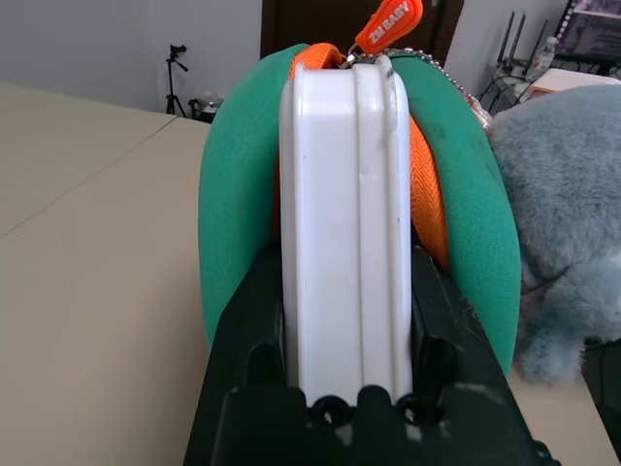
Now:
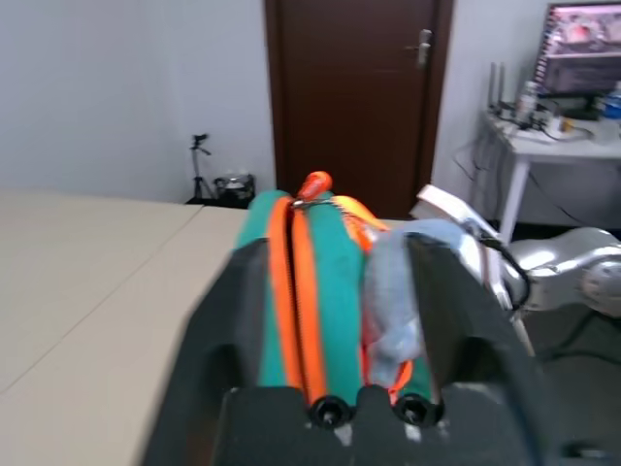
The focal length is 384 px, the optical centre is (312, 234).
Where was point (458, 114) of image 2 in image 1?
[465, 64]
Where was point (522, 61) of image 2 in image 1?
[546, 13]
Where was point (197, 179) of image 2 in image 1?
[171, 97]
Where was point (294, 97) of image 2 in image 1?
[290, 17]
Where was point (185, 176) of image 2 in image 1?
[157, 93]
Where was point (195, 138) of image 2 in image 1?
[172, 49]
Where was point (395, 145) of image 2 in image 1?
hidden
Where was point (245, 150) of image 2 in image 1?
[228, 72]
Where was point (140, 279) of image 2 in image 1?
[88, 190]
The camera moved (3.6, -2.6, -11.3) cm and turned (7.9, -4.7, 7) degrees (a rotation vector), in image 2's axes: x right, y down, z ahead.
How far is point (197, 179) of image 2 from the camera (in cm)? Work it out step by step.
Match in image 1: (171, 97)
Lens distortion: small
Without the rotation = (171, 97) rotated by (-7.9, 4.7, -7) degrees = (199, 172)
Disparity in y = 172 - 179 = -7 px, too small to triangulate
Estimated depth ~ 240.7 cm
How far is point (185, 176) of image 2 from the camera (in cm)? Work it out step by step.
Match in image 1: (157, 93)
Lens distortion: small
Without the rotation = (157, 93) rotated by (-7.9, 4.7, -7) degrees = (186, 170)
Disparity in y = 170 - 176 = -6 px, too small to triangulate
Estimated depth ~ 243.8 cm
